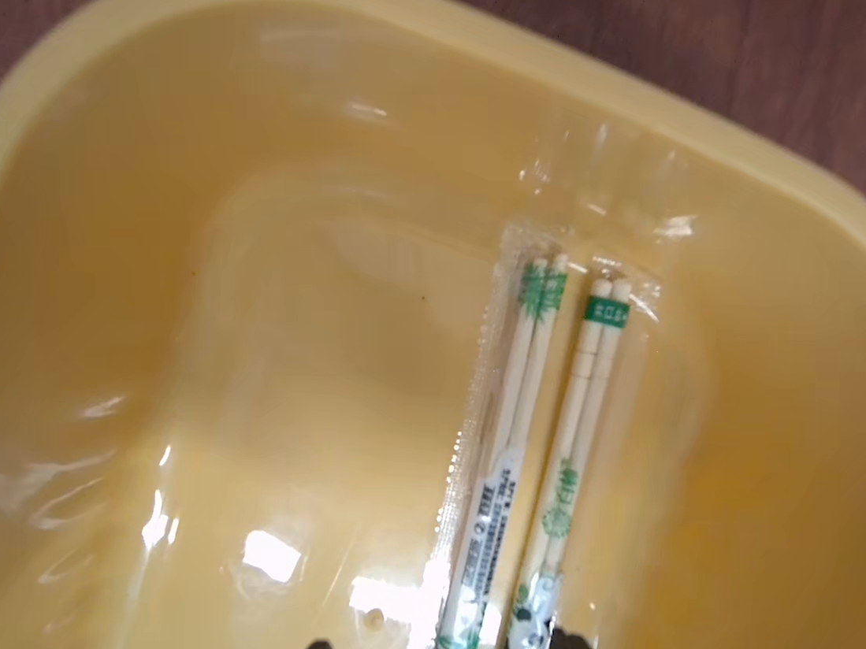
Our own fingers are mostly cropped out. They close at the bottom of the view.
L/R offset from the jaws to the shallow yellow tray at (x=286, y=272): Left by 4.3 cm.
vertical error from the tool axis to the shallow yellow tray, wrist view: Up by 4.3 cm.
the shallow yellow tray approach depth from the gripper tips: 6.7 cm.
